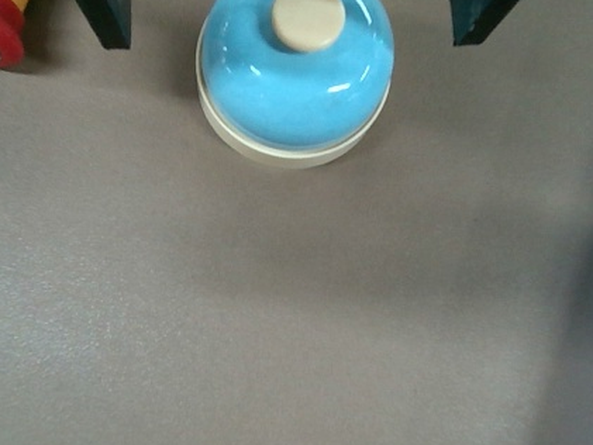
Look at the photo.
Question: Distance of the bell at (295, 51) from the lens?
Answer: From the look of it, the bell at (295, 51) is 0.148 m from the camera.

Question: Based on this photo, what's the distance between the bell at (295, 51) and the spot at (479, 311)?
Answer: The distance from the bell at (295, 51) to the spot at (479, 311) is 0.103 m.

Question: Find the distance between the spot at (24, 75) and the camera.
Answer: The spot at (24, 75) lies at roughly 0.176 m from the camera.

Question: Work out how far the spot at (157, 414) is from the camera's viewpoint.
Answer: The spot at (157, 414) has a depth from the camera of 0.167 m.

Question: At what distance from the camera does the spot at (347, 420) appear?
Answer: Seen from the camera, the spot at (347, 420) lies at a depth of 0.174 m.

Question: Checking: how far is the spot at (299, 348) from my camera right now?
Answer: The spot at (299, 348) appears at a camera distance of 0.175 m.

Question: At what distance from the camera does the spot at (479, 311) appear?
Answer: The spot at (479, 311) is at a depth of 0.183 m.

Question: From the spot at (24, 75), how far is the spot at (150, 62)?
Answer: The distance from the spot at (24, 75) to the spot at (150, 62) is 0.042 m.

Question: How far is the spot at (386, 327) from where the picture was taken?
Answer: In camera coordinates, the spot at (386, 327) has a depth of 0.179 m.

